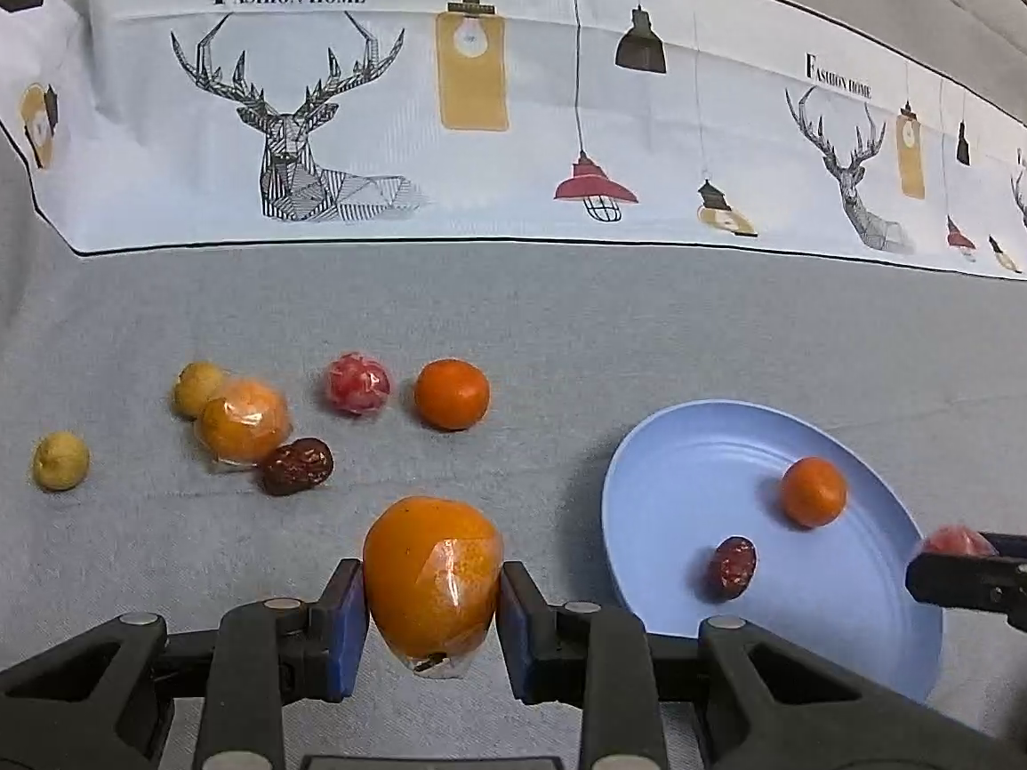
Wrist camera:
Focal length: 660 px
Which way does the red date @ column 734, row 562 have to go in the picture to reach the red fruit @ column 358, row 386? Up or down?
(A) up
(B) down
A
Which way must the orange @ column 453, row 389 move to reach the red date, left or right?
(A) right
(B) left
A
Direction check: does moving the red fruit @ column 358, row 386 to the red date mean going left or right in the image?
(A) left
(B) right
B
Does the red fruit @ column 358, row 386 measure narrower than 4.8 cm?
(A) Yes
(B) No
A
